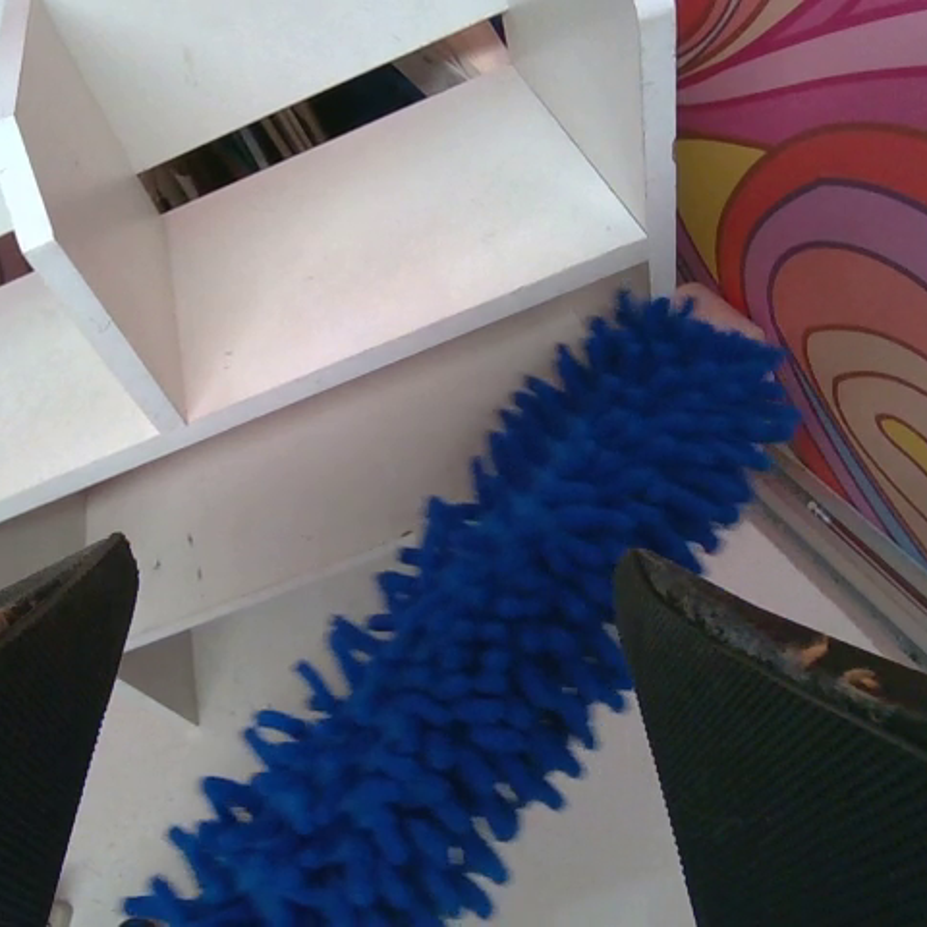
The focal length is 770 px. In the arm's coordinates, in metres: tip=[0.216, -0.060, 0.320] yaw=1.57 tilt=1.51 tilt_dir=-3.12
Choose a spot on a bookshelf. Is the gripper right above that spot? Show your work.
Bookshelf: at (253, 367)
Where the gripper would land: (481, 724)
Offset right in the picture ≈ -0.072 m
Offset up in the picture ≈ 0.131 m
Picture right, in the arm's axes = (cos(yaw), sin(yaw)) = (cos(1.57), sin(1.57)) = (0.001, 1.000)
Picture up, in the arm's axes = (-sin(yaw), cos(yaw)) = (-1.000, 0.001)
Move = offset right × picture right + offset up × picture up = -0.072 × (0.001, 1.000) + 0.131 × (-1.000, 0.001) = (-0.131, -0.072) m
Goal = tip + move = (0.216, -0.060) + (-0.131, -0.072) = (0.085, -0.132) m
Length of the move = √((-0.131)² + (-0.072)²) = 0.149 m
Lined up (within 0.02 m)? 0.149 ≥ 0.02, so no
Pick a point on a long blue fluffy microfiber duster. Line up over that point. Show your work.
Long blue fluffy microfiber duster: at (381, 792)
Where the gripper would land: (481, 724)
Offset right in the picture ≈ -0.030 m
Offset up in the picture ≈ -0.018 m
Picture right, in the arm's axes = (cos(yaw), sin(yaw)) = (cos(1.57), sin(1.57)) = (0.001, 1.000)
Picture up, in the arm's axes = (-sin(yaw), cos(yaw)) = (-1.000, 0.001)
Move = offset right × picture right + offset up × picture up = -0.030 × (0.001, 1.000) + (-0.018) × (-1.000, 0.001) = (0.018, -0.030) m
Goal = tip + move = (0.216, -0.060) + (0.018, -0.030) = (0.234, -0.090) m
Length of the move = √(0.018² + (-0.030)²) = 0.035 m
Already lined up (within 0.02 m)? 0.035 ≥ 0.02, so no
